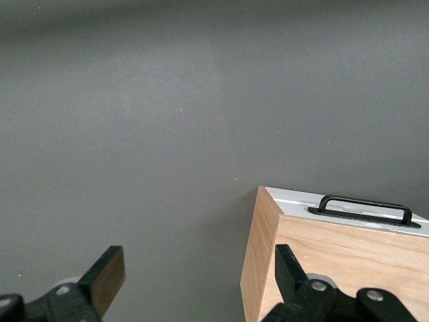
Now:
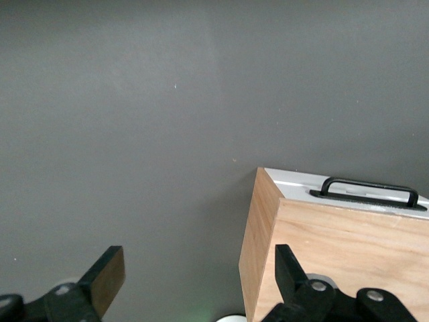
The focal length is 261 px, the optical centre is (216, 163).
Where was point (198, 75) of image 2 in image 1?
[203, 99]
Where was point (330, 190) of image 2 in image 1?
[327, 208]
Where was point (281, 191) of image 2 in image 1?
[281, 208]
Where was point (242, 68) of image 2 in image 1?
[243, 94]
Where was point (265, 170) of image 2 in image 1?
[266, 188]
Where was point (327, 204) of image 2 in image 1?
[324, 221]
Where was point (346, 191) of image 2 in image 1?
[343, 209]
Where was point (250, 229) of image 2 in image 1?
[251, 246]
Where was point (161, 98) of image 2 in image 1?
[167, 120]
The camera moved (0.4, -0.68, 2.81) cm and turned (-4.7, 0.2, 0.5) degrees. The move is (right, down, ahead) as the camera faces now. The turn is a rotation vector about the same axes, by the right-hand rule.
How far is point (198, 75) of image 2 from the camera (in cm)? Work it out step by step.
Match in image 1: (203, 99)
Lens distortion: small
Corrected for the turn = (203, 99) rotated by (4.7, -0.2, -0.5) degrees = (201, 76)
Shift in x = 201 − 198 = 3 px, too small to triangulate
Depth by eye ≈ 55.0 cm
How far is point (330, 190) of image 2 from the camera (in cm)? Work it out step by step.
Match in image 1: (327, 208)
Lens distortion: small
Corrected for the turn = (327, 208) rotated by (4.7, -0.2, -0.5) degrees = (325, 185)
Shift in x = 325 − 330 = -5 px, too small to triangulate
Depth by eye ≈ 45.8 cm
